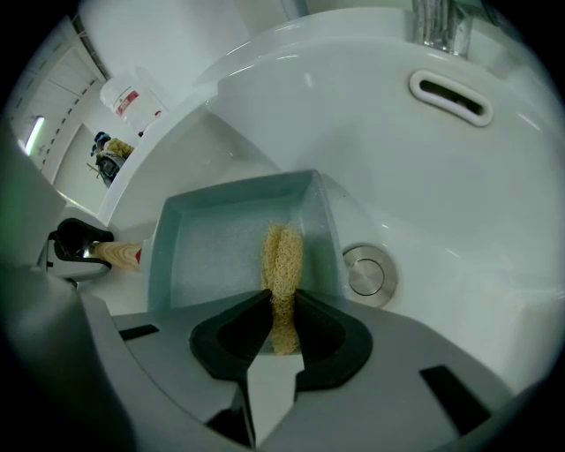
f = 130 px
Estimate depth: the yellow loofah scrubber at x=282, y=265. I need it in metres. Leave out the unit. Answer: 0.099
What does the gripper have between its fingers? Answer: The gripper is holding a yellowish, rough-textured scrubber or sponge.
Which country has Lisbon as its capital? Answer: Lisbon is the capital of Portugal.
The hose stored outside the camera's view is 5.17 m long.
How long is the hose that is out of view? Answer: 5.17 m
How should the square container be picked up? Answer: Grip it by a side wall and keep it level.
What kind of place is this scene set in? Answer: The scene is set in a white sink basin with a faucet.
